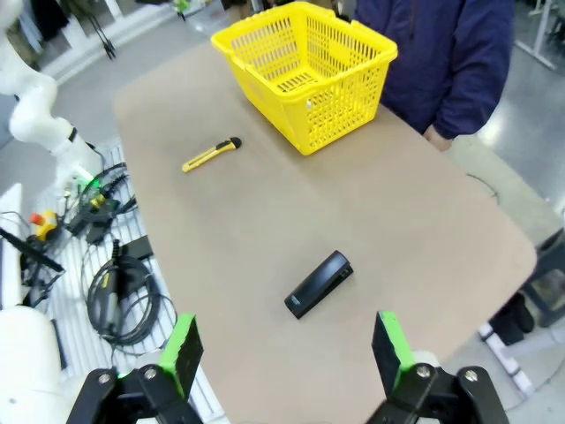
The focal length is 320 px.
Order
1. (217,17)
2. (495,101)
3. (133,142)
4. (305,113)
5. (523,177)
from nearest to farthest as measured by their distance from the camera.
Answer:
(305,113) < (495,101) < (133,142) < (523,177) < (217,17)

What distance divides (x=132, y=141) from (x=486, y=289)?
34.98 inches

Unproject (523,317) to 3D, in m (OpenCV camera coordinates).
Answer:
(1.062, 0.432, 1.079)

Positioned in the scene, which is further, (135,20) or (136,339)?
(135,20)

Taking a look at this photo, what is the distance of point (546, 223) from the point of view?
4.467 ft

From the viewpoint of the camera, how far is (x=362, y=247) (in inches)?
20.74

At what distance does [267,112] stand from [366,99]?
221mm

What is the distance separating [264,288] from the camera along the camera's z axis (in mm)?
522

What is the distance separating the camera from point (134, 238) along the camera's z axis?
2.648 feet

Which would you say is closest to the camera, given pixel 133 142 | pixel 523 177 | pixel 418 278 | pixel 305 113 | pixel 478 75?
pixel 418 278

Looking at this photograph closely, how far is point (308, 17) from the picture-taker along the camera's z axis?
669 millimetres

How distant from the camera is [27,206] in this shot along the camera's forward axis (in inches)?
86.58

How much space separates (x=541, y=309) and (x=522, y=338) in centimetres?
17.4

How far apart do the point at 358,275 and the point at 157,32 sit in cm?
409.1

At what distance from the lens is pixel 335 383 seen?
0.424 meters

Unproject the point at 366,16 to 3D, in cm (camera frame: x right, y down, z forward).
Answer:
(22.2, -53.8, 71.0)

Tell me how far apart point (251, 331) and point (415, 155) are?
0.457 metres

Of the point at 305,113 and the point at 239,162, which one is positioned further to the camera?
the point at 239,162

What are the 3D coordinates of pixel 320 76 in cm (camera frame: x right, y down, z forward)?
(9.8, -36.9, 76.8)

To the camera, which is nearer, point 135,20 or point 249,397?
point 249,397

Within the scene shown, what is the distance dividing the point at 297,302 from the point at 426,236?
0.824ft

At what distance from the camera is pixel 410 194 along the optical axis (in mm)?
561

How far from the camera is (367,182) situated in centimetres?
59.1
